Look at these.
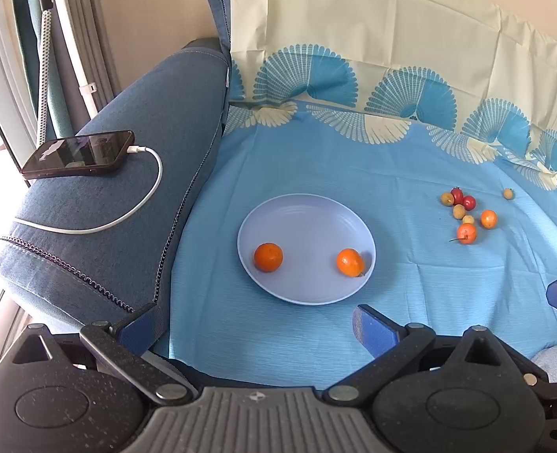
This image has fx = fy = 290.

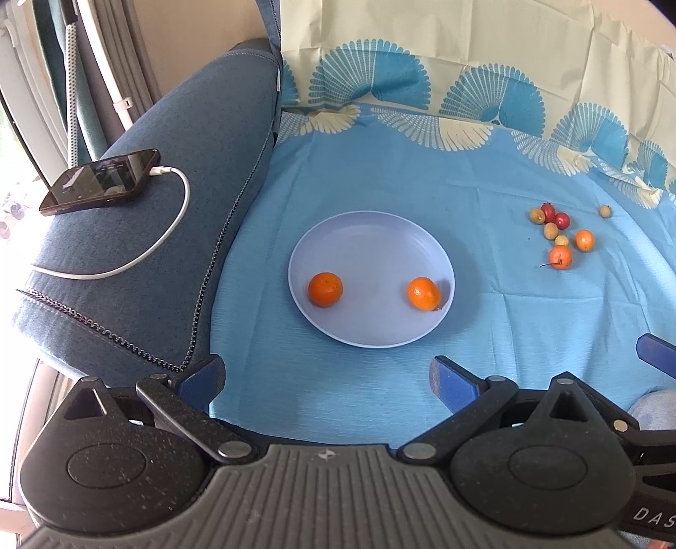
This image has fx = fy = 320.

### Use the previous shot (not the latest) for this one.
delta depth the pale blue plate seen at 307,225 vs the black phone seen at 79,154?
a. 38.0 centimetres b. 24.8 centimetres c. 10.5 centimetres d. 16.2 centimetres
d. 16.2 centimetres

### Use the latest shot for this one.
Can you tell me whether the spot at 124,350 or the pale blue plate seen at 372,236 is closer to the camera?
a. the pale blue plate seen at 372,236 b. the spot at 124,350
b. the spot at 124,350

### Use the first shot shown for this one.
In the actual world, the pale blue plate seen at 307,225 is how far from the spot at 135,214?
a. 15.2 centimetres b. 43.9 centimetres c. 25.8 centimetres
c. 25.8 centimetres

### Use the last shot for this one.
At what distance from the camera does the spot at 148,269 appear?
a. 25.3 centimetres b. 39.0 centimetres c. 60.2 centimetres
a. 25.3 centimetres

